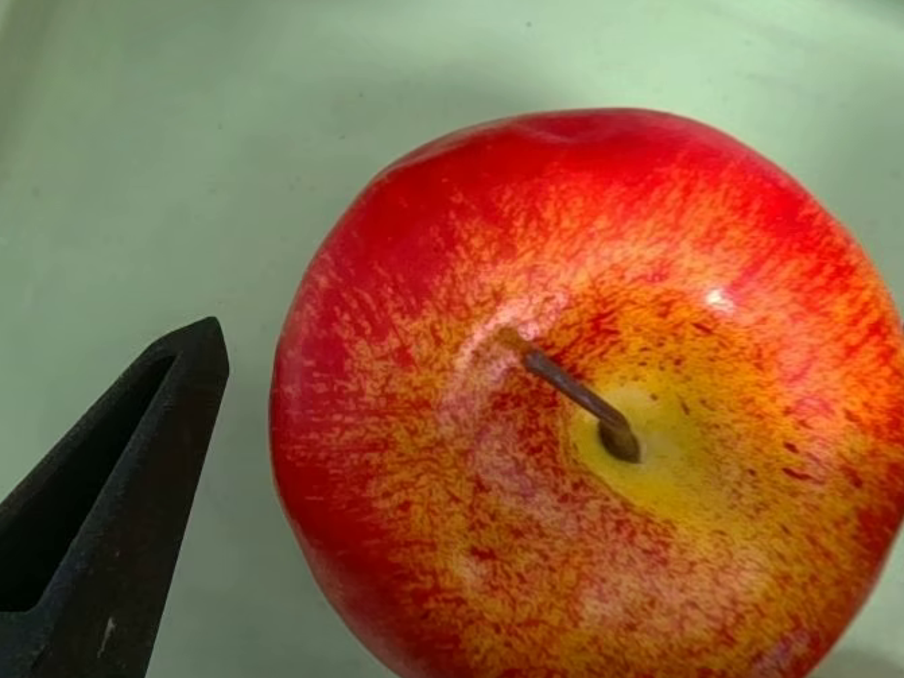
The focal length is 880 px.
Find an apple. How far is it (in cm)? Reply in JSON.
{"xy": [597, 392], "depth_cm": 9.3}
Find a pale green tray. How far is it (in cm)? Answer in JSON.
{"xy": [243, 38], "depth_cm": 15.7}
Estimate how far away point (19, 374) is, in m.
0.151
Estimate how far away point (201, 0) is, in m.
0.157
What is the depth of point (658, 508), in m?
0.092
